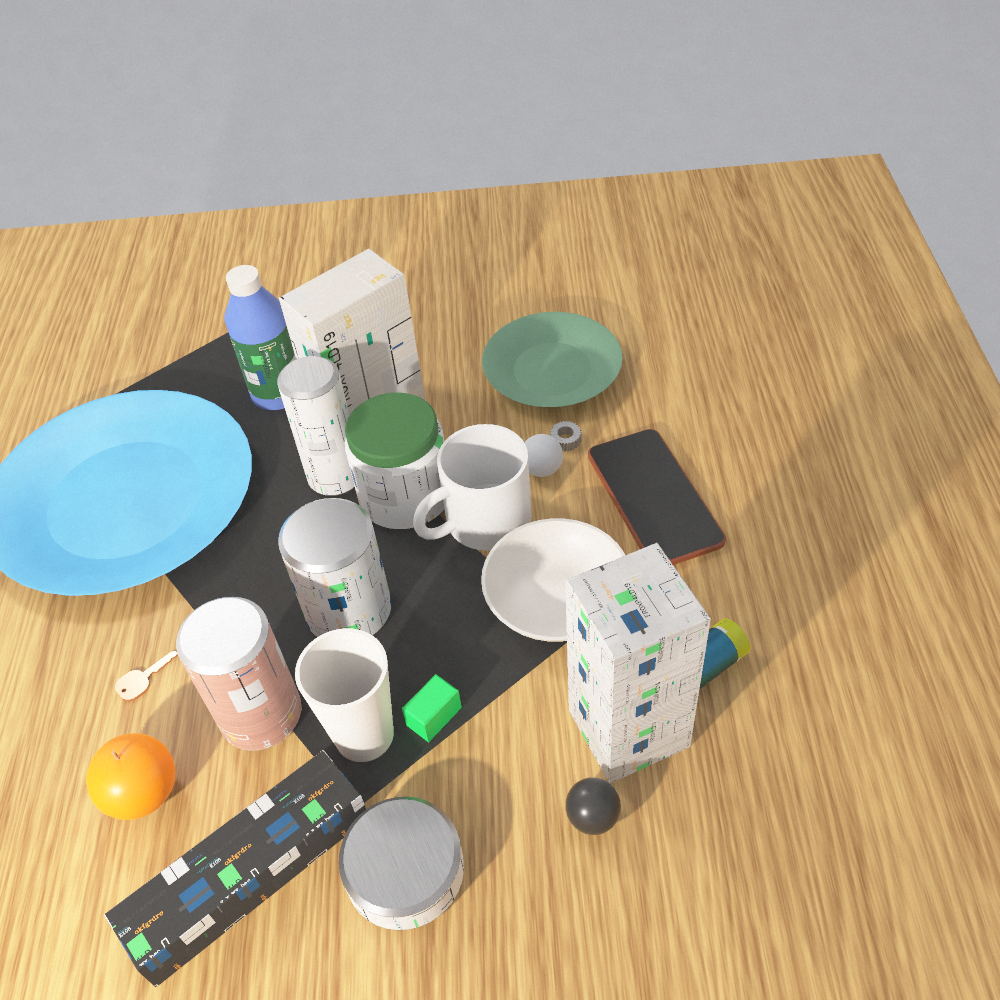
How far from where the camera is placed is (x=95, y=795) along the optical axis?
2.487 feet

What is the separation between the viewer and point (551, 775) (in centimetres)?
79.3

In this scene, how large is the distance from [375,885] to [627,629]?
0.249 metres

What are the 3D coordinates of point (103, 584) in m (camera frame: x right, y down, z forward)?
(-0.344, 0.073, 0.912)

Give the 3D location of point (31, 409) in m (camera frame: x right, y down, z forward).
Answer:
(-0.485, -0.094, 1.090)

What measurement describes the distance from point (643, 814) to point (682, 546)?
24.4 centimetres

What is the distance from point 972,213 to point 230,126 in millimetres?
1981

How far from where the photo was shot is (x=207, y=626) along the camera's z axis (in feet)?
2.465

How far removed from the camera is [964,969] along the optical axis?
68.7cm

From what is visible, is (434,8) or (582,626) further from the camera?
(434,8)

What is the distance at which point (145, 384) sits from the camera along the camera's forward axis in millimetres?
1102

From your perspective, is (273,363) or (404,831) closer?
(404,831)

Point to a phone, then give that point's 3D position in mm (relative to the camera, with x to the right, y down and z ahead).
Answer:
(656, 496), at (141, -3, 950)

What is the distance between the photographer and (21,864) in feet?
2.540

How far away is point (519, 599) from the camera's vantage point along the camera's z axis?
892 mm

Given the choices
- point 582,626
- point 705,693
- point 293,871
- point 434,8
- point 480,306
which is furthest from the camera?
point 434,8

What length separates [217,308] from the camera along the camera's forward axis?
1177mm

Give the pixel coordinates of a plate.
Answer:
(119, 491)

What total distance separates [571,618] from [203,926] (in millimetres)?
322
